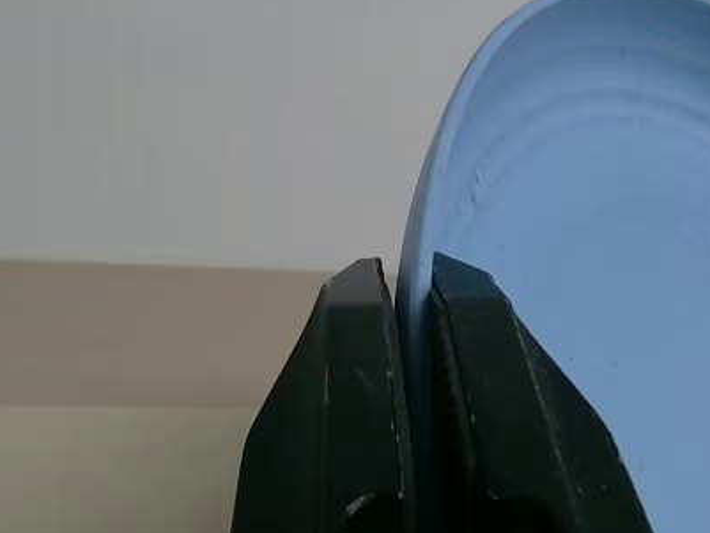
What's the range from the camera to pixel [521, 92]?

137 millimeters.

What's the range from the camera to pixel [526, 103]?

138 millimeters.

What's the range from the camera to pixel [650, 199]?

158 millimeters.

What's the range from the camera to pixel [443, 287]?

81 millimeters.

What's the range from the camera to pixel [532, 91]?

140 millimeters.

What's the range from the camera to pixel [521, 197]?

133 millimeters.

Pixel [532, 77] — depth?

139 millimeters.

